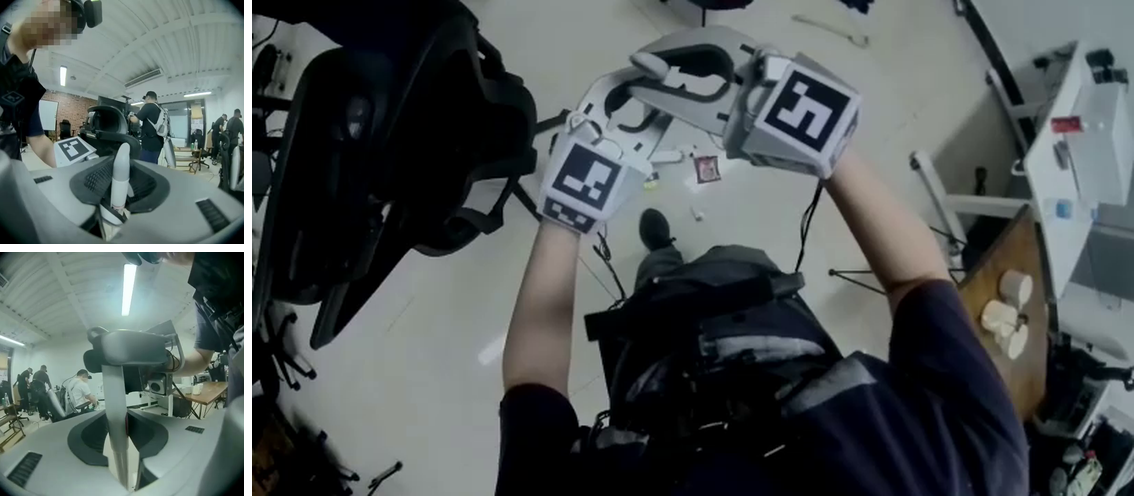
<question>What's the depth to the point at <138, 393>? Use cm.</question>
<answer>219cm.</answer>
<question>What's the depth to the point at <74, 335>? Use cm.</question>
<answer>206cm.</answer>
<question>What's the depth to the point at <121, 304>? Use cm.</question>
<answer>148cm.</answer>
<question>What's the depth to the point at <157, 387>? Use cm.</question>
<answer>14cm.</answer>
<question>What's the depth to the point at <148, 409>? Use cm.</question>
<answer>202cm.</answer>
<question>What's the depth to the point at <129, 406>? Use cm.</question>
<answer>214cm.</answer>
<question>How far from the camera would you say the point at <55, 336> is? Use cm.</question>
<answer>197cm.</answer>
